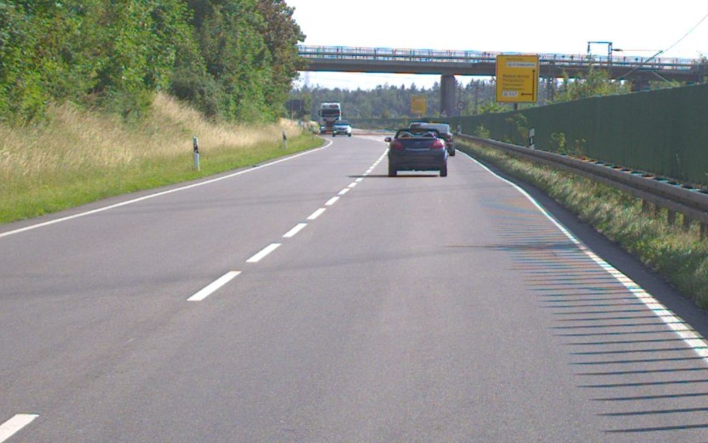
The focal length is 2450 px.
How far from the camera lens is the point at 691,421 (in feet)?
40.6

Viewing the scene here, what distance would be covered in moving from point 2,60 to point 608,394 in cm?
4348

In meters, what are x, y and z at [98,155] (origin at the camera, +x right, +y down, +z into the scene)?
(-6.10, -1.58, 58.79)

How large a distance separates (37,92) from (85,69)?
12179 millimetres

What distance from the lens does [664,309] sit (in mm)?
19464

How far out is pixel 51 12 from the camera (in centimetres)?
5531

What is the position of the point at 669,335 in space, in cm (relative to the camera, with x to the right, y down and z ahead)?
(223, 80, 1725)

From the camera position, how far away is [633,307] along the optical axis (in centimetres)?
1971

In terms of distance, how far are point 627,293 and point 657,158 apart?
54.9 ft

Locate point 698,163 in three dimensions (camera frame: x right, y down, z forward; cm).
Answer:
(443, -74, 3132)

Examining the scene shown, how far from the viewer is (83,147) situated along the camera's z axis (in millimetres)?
60825

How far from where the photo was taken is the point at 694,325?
1807cm

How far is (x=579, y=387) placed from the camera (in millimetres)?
13862

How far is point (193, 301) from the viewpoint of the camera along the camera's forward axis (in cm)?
2006

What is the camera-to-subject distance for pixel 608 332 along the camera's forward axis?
17418 mm
